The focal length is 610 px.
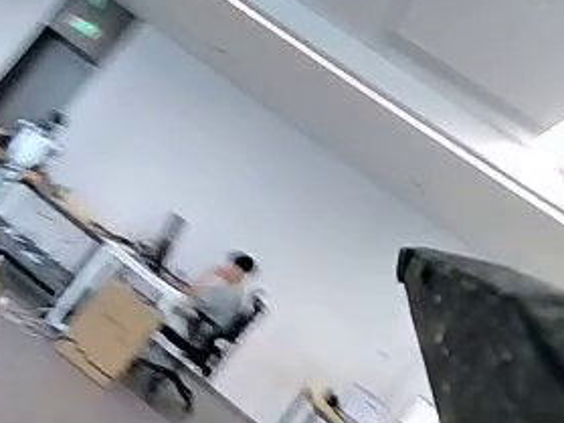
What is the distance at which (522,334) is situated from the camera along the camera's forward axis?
0.232ft

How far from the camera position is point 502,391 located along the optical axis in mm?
74

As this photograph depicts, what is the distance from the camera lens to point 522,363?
71 millimetres

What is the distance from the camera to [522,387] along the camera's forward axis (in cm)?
7.1
